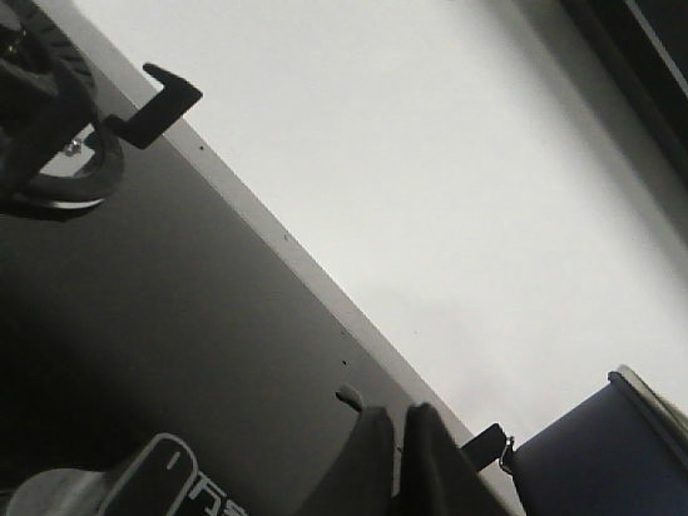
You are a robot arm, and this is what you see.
Prompt: How far is the pot near (658,514) from the tool's pointing line, up or down, in the wrist camera image?
1) up by 5.5 inches
2) down by 5.5 inches
Response: 2)

Prompt: I want to know how far the pot near (658,514) is from the camera.
1) 11.7 inches
2) 5.6 inches
Response: 1)

Prompt: Is the pot near (658,514) right of the gripper or left of it?
1) right
2) left
Response: 1)

